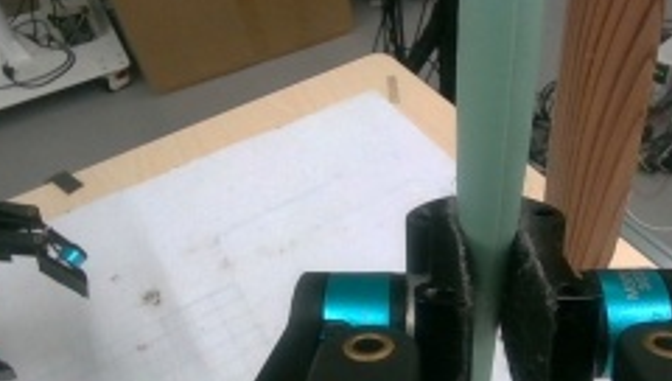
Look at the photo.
> Work out whether the spot at pixel (60, 379) or the wooden handle @ (617, 60) is the more distant one.
(1) the spot at pixel (60, 379) (2) the wooden handle @ (617, 60)
1
> What's the depth of the spot at pixel (340, 63) in this frame?
(1) 2122 millimeters (2) 1485 millimeters
1
> From the camera, how far is the spot at pixel (306, 166)?
(1) 2348 millimeters (2) 1281 millimeters (3) 699 millimeters (4) 381 millimeters
3
> Check: the spot at pixel (133, 217) nearer than 1600 millimeters to camera?
(1) Yes (2) No
1
> I need to know which is nearer the camera, the spot at pixel (43, 93) or the spot at pixel (21, 365).
(1) the spot at pixel (43, 93) (2) the spot at pixel (21, 365)
2
